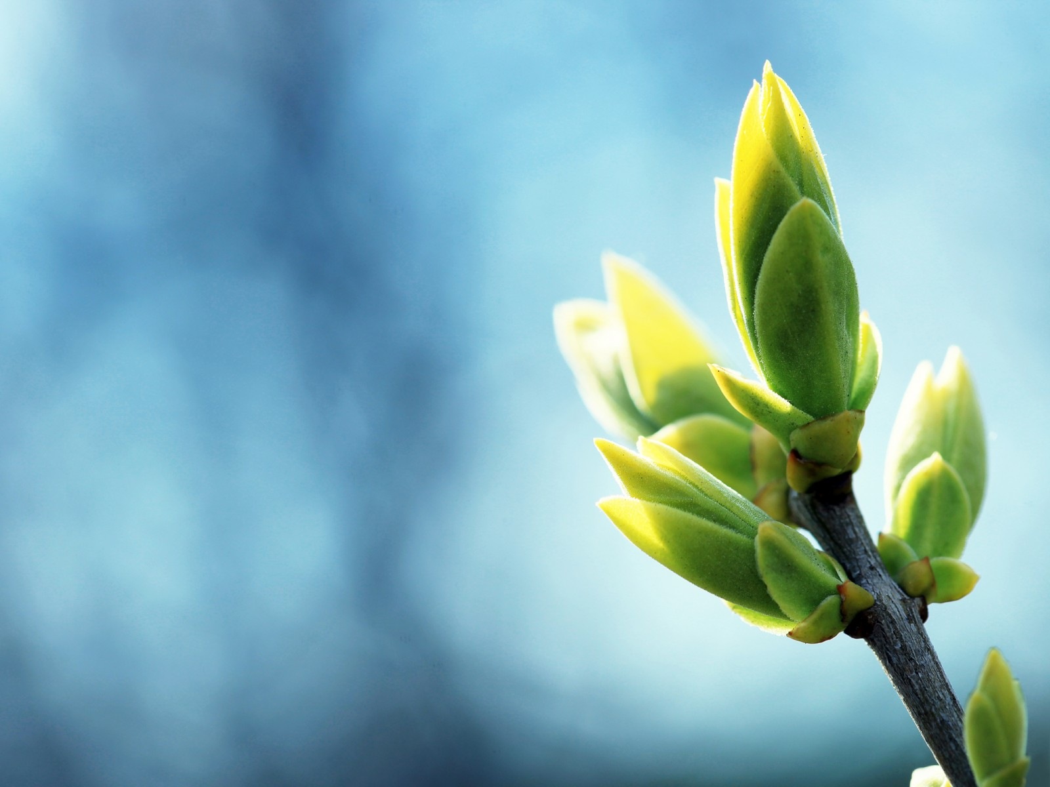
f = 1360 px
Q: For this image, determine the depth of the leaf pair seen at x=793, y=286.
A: 8.2 cm.
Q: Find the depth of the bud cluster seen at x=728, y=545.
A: 8.1 cm.
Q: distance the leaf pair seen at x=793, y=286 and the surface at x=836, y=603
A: 1.9 cm.
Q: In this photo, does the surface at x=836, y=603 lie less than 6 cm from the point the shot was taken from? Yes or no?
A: No.
